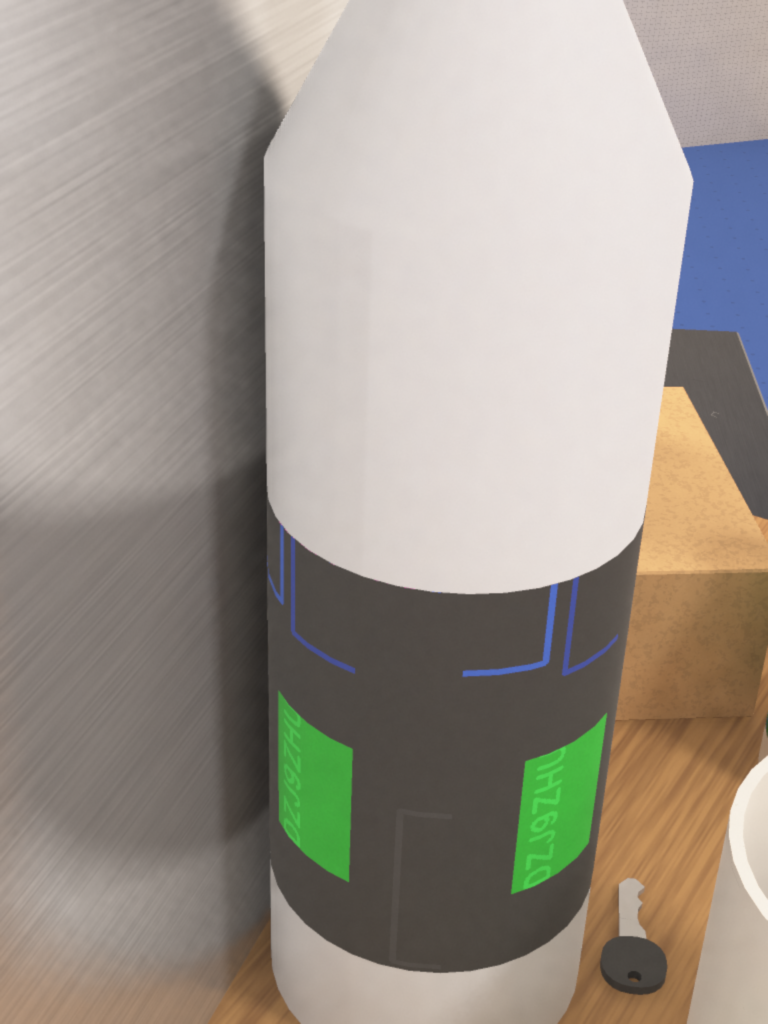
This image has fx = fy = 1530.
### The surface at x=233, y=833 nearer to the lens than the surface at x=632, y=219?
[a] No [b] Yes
[a] No

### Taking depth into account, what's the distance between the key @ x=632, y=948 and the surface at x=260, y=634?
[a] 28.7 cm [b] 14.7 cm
[b] 14.7 cm

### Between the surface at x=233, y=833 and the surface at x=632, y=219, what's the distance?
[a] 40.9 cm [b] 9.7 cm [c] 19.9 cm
[c] 19.9 cm

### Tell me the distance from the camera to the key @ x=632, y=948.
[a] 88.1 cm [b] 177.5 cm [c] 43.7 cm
[c] 43.7 cm

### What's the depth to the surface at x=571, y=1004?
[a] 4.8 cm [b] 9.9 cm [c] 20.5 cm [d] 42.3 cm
[d] 42.3 cm

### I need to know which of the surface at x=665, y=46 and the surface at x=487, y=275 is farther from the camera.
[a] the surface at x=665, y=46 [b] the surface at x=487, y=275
[a] the surface at x=665, y=46

